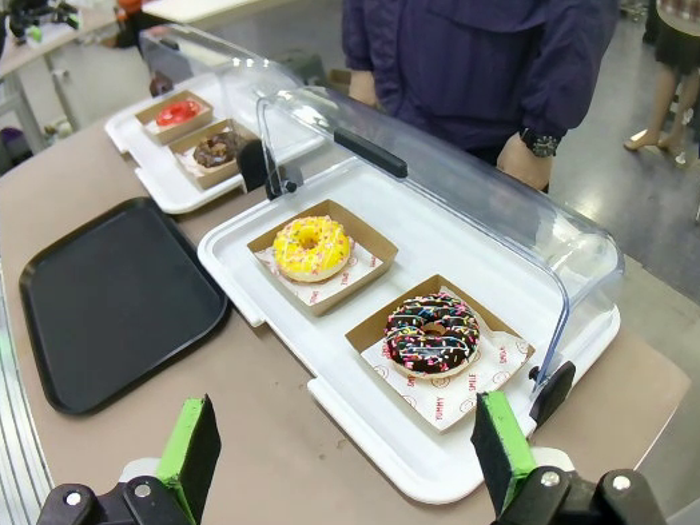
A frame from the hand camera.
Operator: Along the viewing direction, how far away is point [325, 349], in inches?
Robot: 19.7 inches
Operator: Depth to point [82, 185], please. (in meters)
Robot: 0.803 meters
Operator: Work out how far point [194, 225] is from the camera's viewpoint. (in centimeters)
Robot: 68.2 centimeters
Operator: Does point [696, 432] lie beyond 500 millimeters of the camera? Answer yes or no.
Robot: yes
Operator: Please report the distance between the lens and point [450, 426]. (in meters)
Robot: 0.412 meters
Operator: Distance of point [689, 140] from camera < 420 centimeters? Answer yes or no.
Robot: yes
